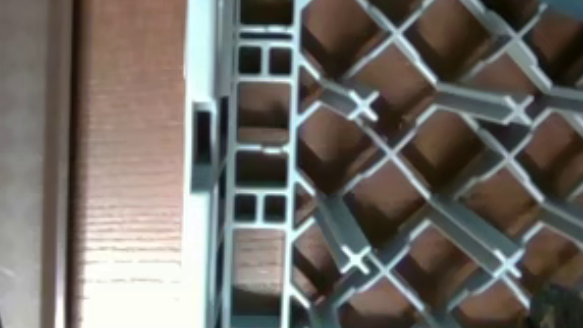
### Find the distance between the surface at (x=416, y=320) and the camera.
It's 32.5 cm away.

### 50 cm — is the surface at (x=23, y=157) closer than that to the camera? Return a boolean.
true

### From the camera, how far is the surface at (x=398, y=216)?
That's 32.5 cm.

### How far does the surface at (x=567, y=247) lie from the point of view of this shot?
33.4 cm from the camera.

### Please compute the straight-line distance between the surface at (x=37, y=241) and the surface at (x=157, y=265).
Straight line: 5.8 cm.

